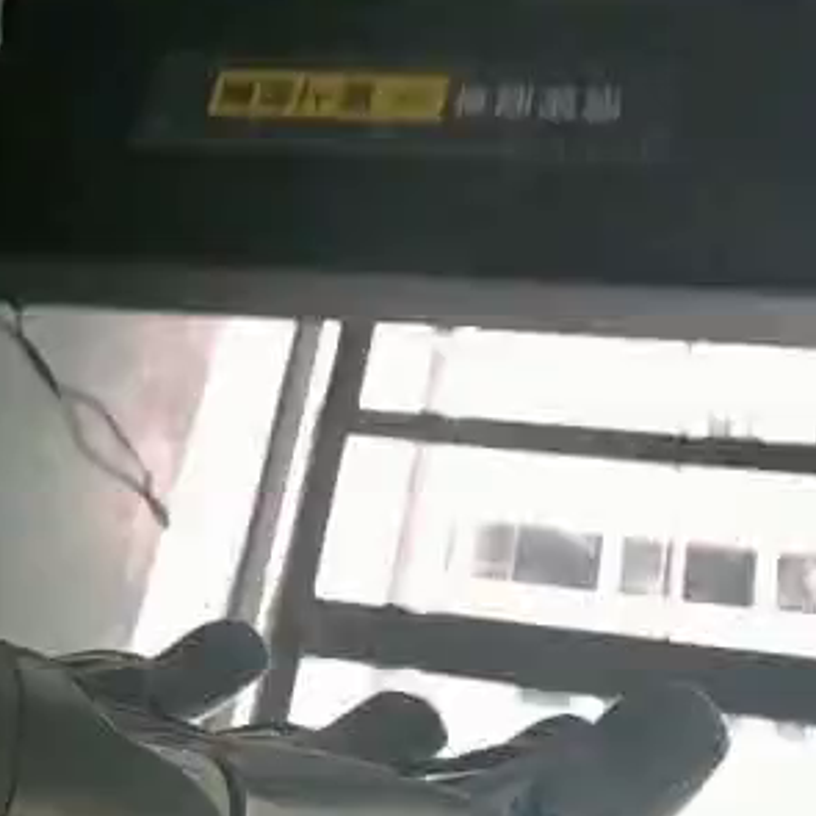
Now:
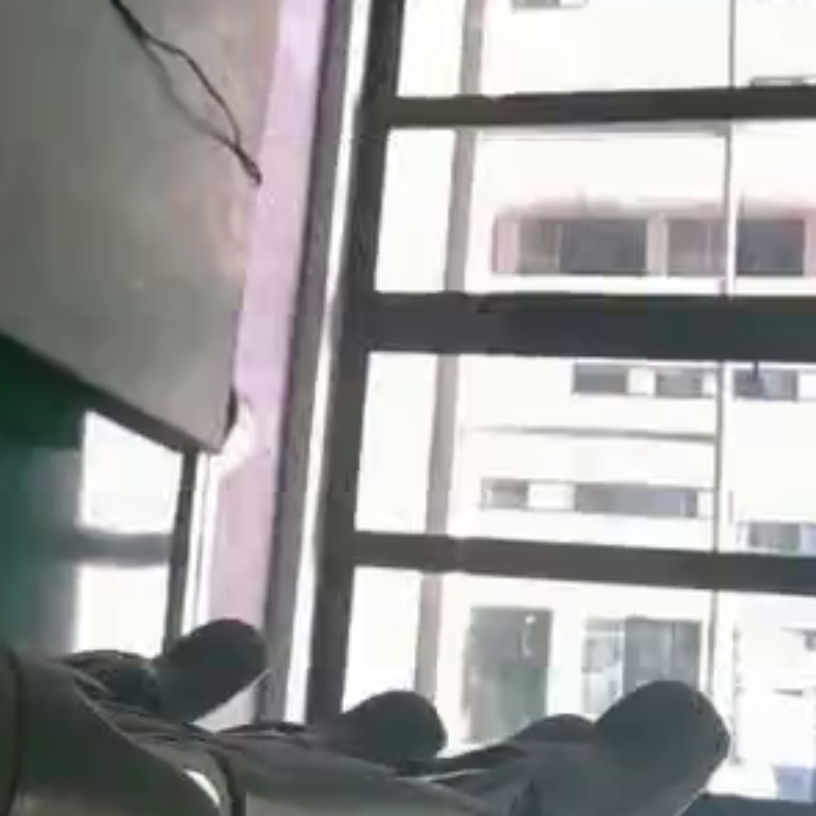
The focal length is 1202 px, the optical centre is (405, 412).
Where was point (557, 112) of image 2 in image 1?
[515, 437]
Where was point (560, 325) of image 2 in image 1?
[500, 644]
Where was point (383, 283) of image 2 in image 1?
[322, 588]
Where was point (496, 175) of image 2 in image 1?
[452, 486]
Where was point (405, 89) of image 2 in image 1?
[366, 401]
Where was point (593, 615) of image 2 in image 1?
out of view
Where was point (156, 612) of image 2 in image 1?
out of view
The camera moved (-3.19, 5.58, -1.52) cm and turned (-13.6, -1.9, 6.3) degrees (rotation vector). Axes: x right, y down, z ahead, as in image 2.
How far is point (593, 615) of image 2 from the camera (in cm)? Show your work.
Same point in image 1: out of view, so can't triangulate
Depth by eye ≈ 278.9 cm
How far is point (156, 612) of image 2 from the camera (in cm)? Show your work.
Same point in image 1: out of view, so can't triangulate
Depth by eye ≈ 82.3 cm
